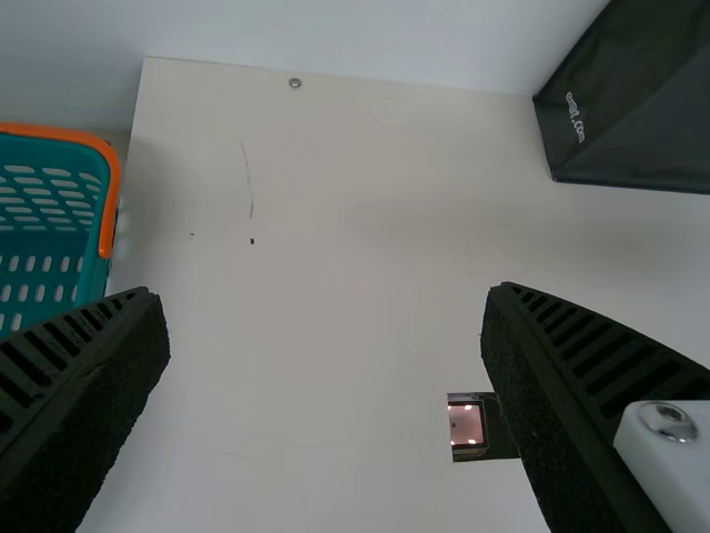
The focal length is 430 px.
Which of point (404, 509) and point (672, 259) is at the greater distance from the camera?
point (672, 259)

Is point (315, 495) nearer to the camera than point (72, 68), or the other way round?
point (315, 495)

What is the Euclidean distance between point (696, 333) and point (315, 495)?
approximately 46.1 cm

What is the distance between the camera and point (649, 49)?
approximately 40.6 cm

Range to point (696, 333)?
approximately 49.4 cm

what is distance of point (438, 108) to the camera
approximately 54.3 cm

